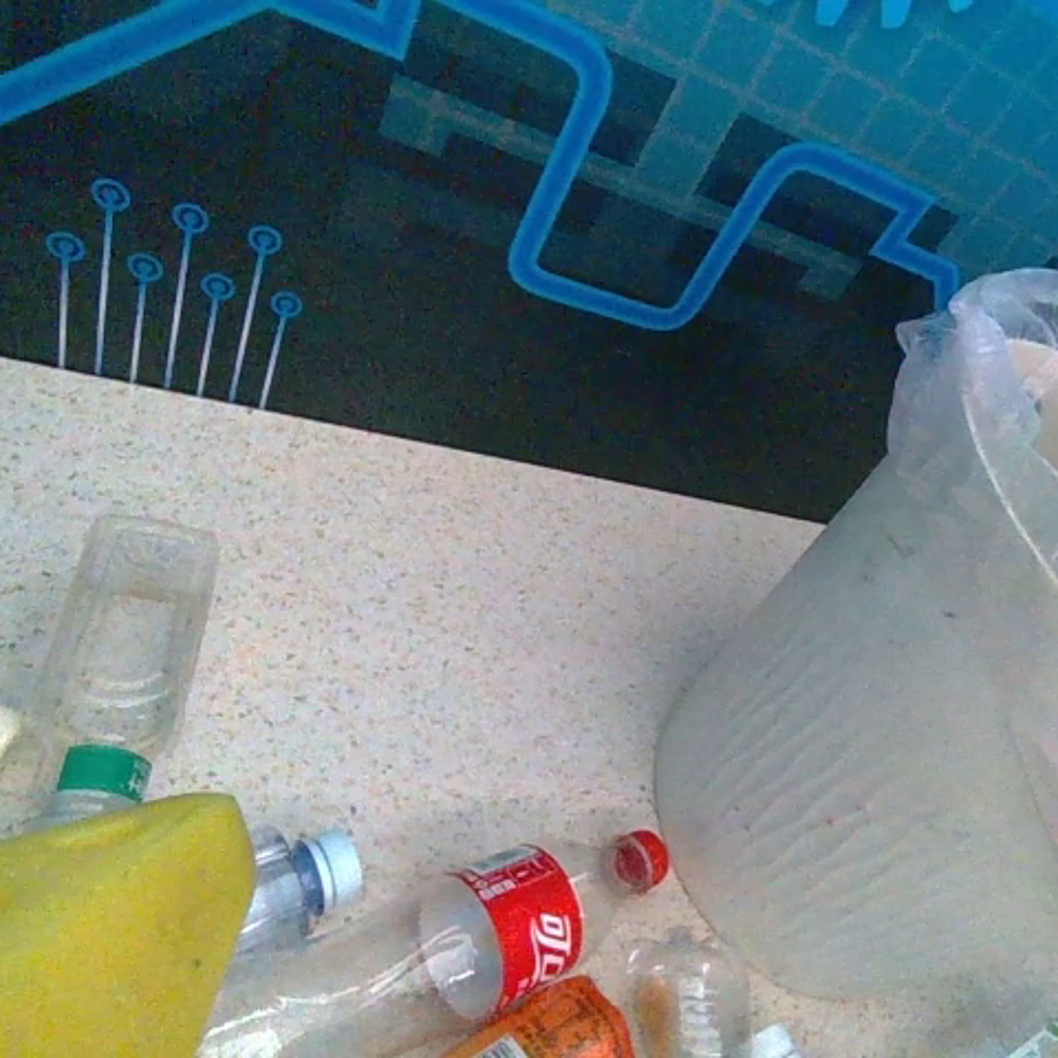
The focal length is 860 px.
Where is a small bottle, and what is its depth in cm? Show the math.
Pixel: (309, 876)
Edge pixels: (299, 942), (302, 838)
Size in the image = √((302 - 299)² + (942 - 838)²) = 104 px
Actual size ≈ 4.1 cm
Distance = focal length · actual size / size in the image = 860 · 4.1 / 104 = 33.9 cm
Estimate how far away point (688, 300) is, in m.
0.561
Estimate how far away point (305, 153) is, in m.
0.439
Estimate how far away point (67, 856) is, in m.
0.075
